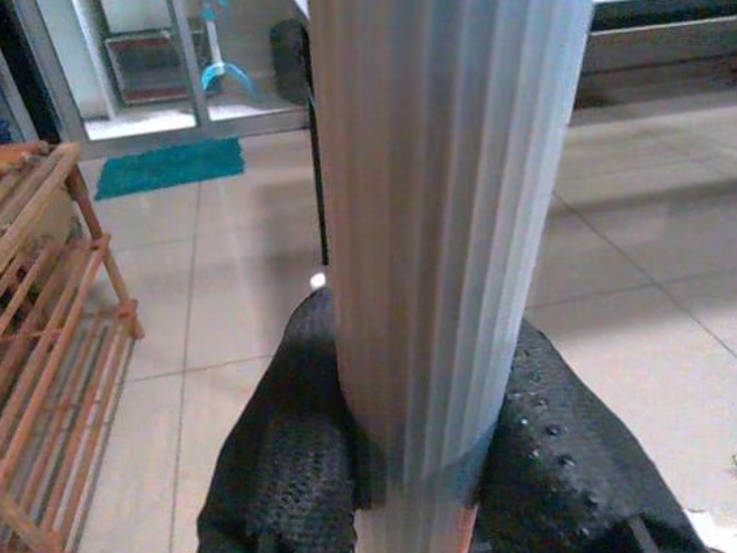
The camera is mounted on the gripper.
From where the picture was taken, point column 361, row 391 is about 62 millimetres away.
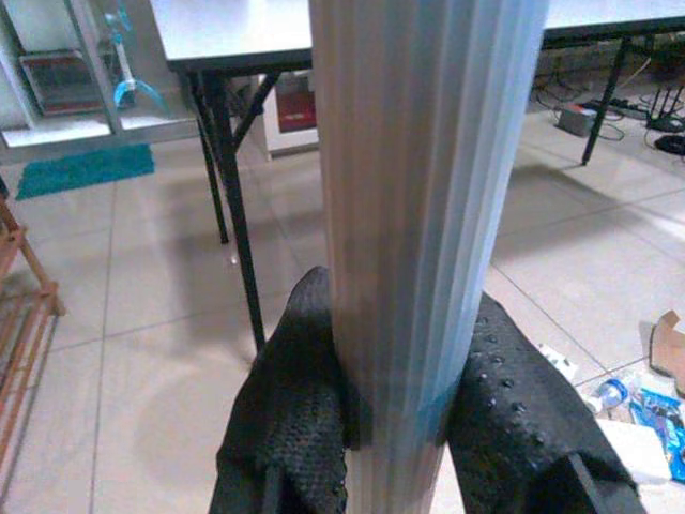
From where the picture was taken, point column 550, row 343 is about 1058 millimetres away.
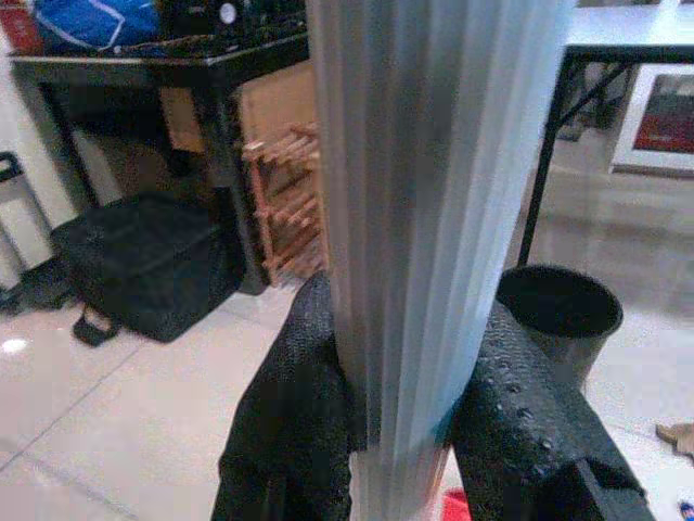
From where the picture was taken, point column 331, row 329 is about 72 millimetres away.
